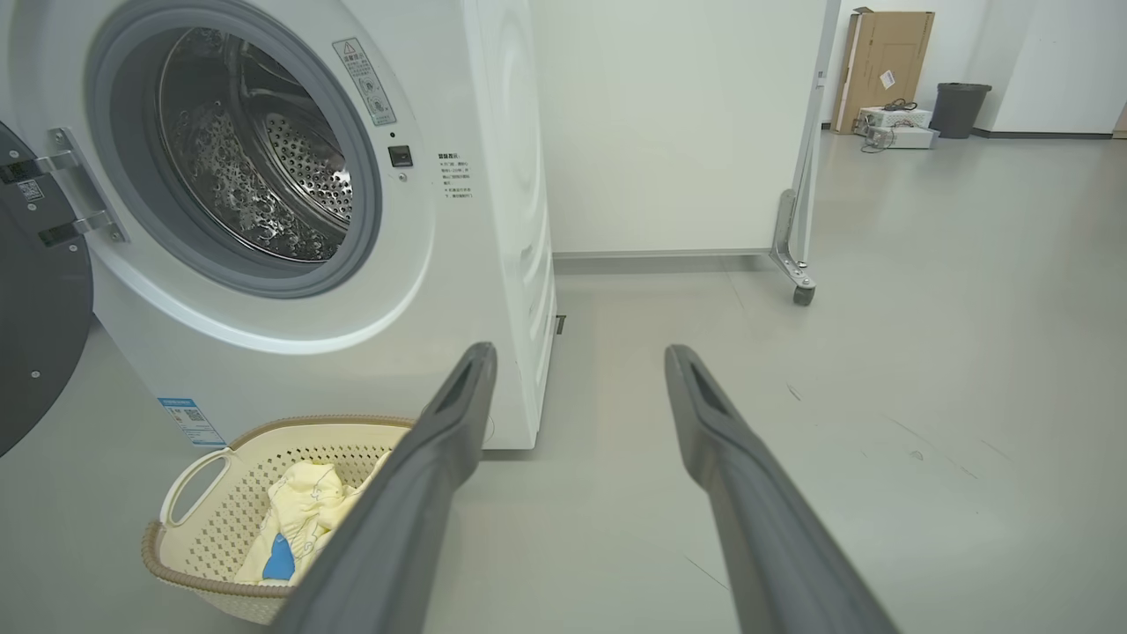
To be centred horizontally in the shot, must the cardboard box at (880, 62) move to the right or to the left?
Left
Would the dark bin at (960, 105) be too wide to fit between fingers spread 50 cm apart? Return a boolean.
False
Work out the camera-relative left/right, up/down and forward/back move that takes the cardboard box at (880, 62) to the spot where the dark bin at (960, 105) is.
34.8 cm to the right; 31.6 cm down; 15.0 cm back
